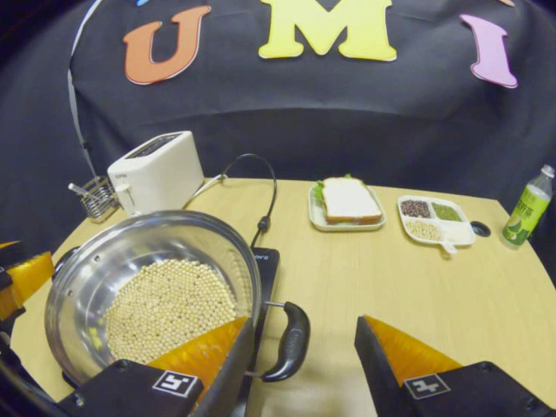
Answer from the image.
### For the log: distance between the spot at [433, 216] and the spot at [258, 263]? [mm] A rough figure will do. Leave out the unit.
380

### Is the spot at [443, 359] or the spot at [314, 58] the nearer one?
spot at [443, 359]

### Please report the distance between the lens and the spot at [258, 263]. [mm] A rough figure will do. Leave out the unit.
312

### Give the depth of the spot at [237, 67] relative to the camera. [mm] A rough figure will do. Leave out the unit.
545

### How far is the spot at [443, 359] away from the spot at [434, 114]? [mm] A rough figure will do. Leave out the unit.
689

